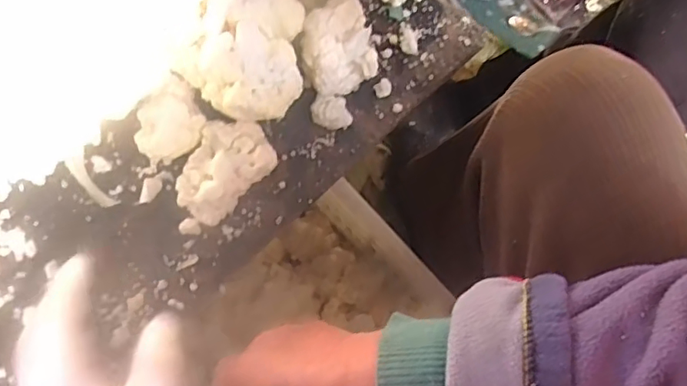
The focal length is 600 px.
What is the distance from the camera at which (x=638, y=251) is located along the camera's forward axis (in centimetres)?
34.6

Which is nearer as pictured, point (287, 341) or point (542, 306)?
point (542, 306)

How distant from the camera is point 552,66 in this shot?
0.364 meters

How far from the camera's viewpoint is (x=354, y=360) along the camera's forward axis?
0.323m

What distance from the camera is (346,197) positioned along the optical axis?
538 mm

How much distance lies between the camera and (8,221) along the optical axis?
17.15 inches

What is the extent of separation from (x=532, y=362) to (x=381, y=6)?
0.985 ft

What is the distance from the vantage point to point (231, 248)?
0.443 metres

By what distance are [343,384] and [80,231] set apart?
238 mm

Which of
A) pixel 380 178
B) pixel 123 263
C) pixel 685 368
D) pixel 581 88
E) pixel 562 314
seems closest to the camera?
pixel 685 368

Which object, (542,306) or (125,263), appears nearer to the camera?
(542,306)

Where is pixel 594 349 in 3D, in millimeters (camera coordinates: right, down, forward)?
(120, 75, 286)

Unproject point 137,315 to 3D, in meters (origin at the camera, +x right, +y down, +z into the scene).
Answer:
(-0.148, 0.088, 0.429)

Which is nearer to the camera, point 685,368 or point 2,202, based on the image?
point 685,368

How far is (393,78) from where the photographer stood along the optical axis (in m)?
0.468

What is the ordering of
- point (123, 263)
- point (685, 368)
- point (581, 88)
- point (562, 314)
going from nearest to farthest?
1. point (685, 368)
2. point (562, 314)
3. point (581, 88)
4. point (123, 263)

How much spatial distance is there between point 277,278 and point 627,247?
0.407m

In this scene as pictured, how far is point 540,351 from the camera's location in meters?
0.292

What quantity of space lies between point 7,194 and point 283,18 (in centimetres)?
24.0

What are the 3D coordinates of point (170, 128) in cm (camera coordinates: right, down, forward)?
(-12.3, -4.6, 42.4)

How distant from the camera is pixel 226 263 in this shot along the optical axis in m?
0.441

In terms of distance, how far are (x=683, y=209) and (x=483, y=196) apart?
0.118 meters
